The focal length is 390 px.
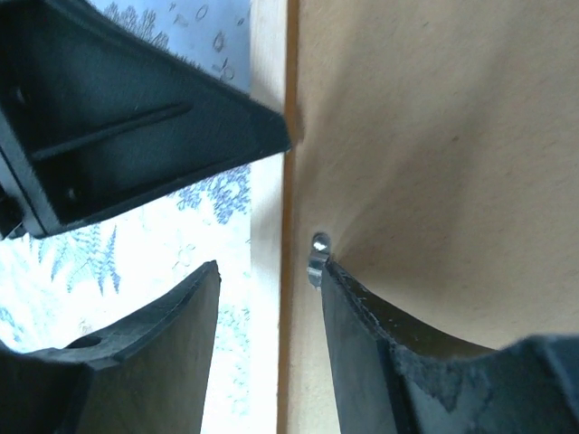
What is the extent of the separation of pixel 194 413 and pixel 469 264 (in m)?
0.100

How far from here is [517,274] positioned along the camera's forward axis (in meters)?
0.130

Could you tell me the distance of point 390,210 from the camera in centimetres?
14.6

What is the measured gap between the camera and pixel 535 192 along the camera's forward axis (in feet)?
0.402

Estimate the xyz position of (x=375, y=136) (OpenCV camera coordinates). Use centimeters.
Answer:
(3.1, -2.9, 14.3)

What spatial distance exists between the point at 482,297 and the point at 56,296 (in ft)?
0.977

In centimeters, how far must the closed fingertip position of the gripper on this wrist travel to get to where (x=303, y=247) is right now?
2.6

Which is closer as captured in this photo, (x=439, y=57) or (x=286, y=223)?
(x=439, y=57)

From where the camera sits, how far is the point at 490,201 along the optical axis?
129 mm

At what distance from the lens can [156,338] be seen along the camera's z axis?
2.90 inches

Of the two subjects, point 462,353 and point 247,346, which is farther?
point 247,346

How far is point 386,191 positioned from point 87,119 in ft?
0.340

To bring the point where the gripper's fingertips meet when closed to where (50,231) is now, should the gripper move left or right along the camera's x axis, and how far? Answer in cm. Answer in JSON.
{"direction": "left", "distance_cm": 6.3}

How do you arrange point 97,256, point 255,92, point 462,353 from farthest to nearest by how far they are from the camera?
point 97,256 → point 255,92 → point 462,353

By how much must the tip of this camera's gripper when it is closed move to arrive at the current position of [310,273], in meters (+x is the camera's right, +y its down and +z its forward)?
(0.017, 0.004, 0.021)

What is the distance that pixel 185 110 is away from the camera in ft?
0.405

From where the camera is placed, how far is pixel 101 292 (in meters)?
0.261

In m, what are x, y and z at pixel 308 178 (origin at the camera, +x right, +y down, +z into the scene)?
(0.008, -0.016, 0.161)

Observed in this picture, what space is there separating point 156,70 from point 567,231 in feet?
0.439

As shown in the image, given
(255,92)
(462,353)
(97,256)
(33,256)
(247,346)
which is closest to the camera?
(462,353)

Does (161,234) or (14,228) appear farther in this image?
(161,234)

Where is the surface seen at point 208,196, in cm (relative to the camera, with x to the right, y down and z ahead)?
(-4.0, -1.0, 19.1)

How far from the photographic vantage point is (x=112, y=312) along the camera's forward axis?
10.20 inches

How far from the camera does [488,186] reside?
12.9 cm

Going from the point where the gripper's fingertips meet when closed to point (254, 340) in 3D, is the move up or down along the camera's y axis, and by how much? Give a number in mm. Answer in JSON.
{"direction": "down", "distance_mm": 42}

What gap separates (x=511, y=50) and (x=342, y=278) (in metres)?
0.084
